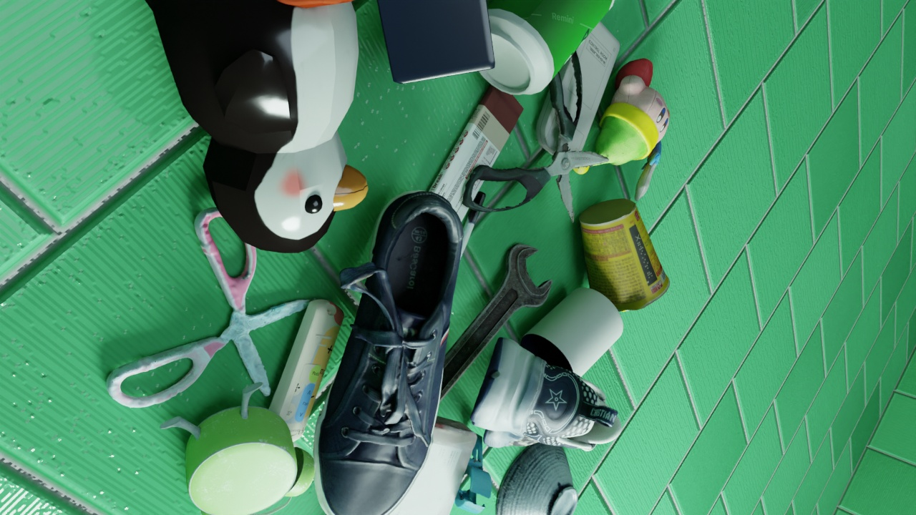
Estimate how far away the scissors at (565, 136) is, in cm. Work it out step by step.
Opposite edges: (581, 67), (462, 203)
True span across the line of sight ≈ 18.5 cm
Span in the image = sqrt((581 - 462)^2 + (203 - 67)^2) = 181 px
Focal length ≈ 660 px
Distance = focal length * true span / span in the image = 660 * 18.5 / 181 = 67.5 cm
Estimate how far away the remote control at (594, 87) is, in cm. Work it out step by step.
Opposite edges: (601, 23), (552, 155)
True span across the line of sight ≈ 15.3 cm
Span in the image = sqrt((601 - 552)^2 + (155 - 23)^2) = 141 px
Distance = focal length * true span / span in the image = 660 * 15.3 / 141 = 71.6 cm
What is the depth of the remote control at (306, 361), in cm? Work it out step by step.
Opposite edges: (331, 302), (286, 423)
True span across the line of sight ≈ 11.0 cm
Span in the image = sqrt((331 - 286)^2 + (423 - 302)^2) = 129 px
Distance = focal length * true span / span in the image = 660 * 11.0 / 129 = 56.3 cm
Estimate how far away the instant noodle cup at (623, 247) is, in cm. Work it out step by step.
Opposite edges: (594, 204), (640, 308)
True span across the line of sight ≈ 13.9 cm
Span in the image = sqrt((640 - 594)^2 + (308 - 204)^2) = 114 px
Distance = focal length * true span / span in the image = 660 * 13.9 / 114 = 80.5 cm
